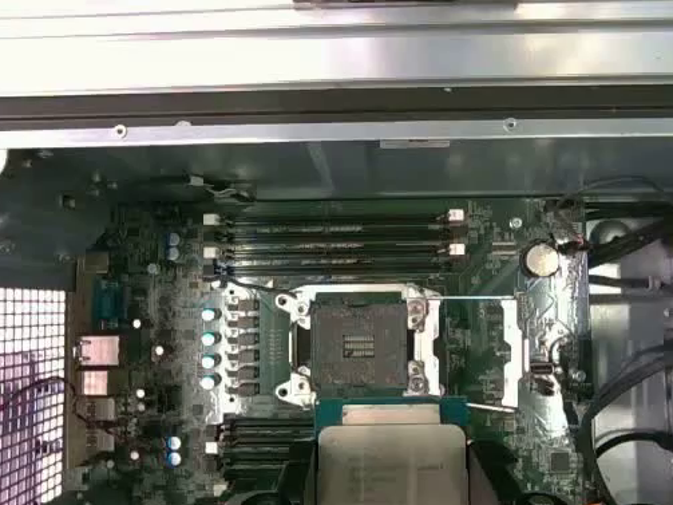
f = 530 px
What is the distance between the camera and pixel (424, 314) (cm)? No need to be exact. roughly 32 cm
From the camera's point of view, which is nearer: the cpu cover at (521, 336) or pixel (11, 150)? pixel (11, 150)
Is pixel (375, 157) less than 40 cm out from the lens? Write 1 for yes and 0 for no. 1
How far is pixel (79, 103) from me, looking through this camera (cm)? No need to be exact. roughly 19 cm
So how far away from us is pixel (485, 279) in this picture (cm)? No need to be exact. roughly 33 cm
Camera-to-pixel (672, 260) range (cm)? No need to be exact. roughly 33 cm
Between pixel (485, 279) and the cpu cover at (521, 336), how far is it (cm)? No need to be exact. roughly 4 cm
